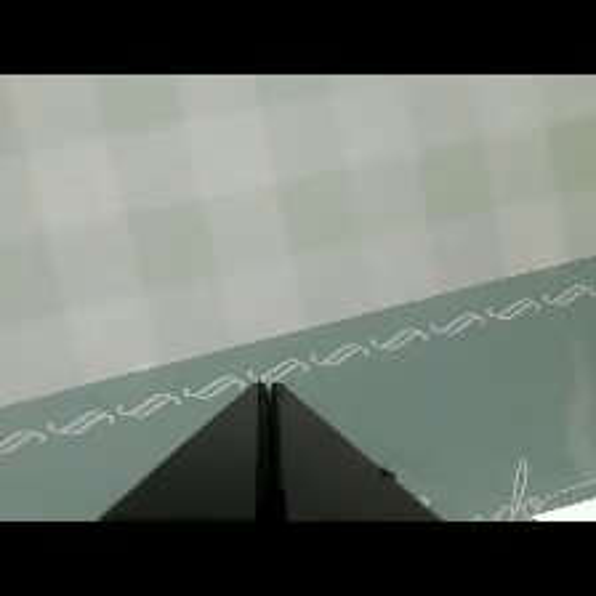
| more distant of pixel (46, 152) / pixel (504, 376) | pixel (504, 376) |
| camera range to pixel (413, 267) | 35.8 cm |
| distance pixel (46, 152) to pixel (427, 387) | 23.9 cm |
| distance between pixel (504, 376) and pixel (73, 123) | 27.5 cm |
| pixel (456, 466) to pixel (208, 168) dist | 22.0 cm |
| pixel (427, 387) camera depth | 36.5 cm |
